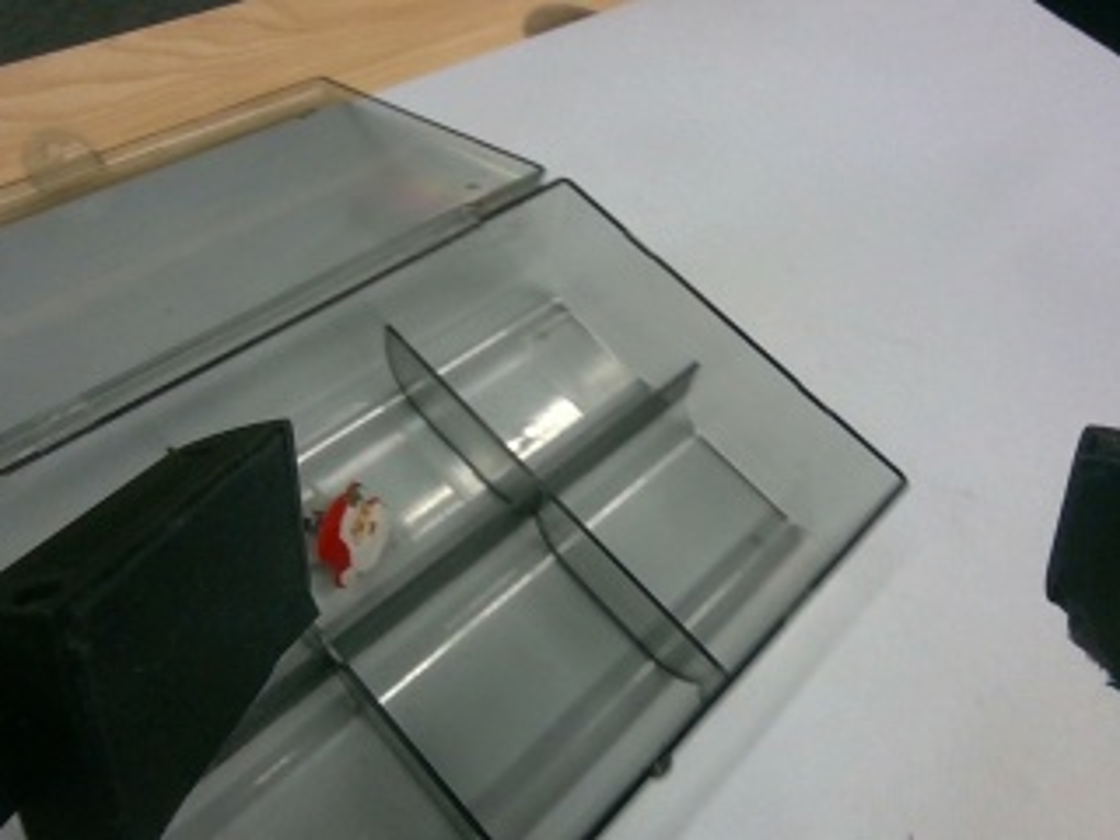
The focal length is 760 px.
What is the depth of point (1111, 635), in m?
0.08
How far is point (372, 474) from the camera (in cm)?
19.7
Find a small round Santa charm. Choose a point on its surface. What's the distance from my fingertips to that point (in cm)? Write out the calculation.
Where the fingertips would meet: at (670, 471), depth ~ 11.4 cm
Small round Santa charm: at (351, 530), depth ~ 17.3 cm
Forward = object depth - fingertip depth = 17.3 - 11.4 = 5.9 cm
Right of the fingertips ~ -6.8 cm
Down from the fingertips ~ 1.8 cm
Distance = sqrt(forward**2 + right**2 + down**2) = sqrt(5.9**2 + (-6.8)**2 + 1.8**2) = 9.2 cm
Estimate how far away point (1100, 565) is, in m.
0.08
